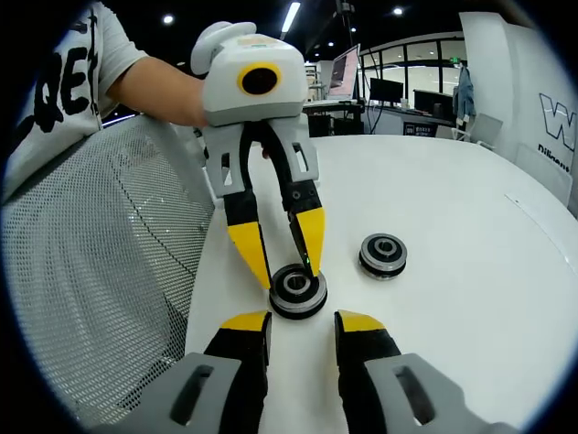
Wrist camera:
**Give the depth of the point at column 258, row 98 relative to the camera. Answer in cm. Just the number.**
11.1

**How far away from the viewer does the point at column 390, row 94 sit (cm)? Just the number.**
191.9

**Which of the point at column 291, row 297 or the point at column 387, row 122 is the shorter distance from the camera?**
point at column 291, row 297

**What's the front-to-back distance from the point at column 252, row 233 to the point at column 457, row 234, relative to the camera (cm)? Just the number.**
4.0

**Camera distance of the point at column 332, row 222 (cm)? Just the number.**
21.5

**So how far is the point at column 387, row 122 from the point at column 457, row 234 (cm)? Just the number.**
218.2

